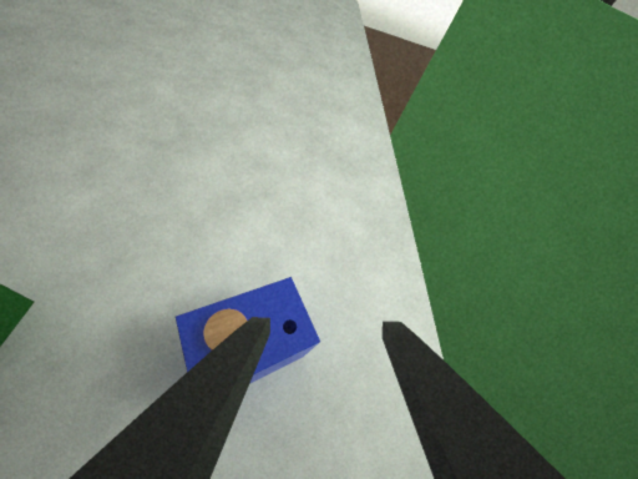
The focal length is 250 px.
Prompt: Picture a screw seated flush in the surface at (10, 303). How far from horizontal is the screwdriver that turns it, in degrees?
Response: roughly 0°

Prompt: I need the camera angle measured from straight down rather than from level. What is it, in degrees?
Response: roughly 37°

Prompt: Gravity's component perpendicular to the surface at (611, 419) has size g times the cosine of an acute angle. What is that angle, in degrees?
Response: roughly 90°

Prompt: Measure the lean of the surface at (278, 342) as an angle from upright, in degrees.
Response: roughly 90°

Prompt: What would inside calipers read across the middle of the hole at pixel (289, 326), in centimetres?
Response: roughly 0.9 cm

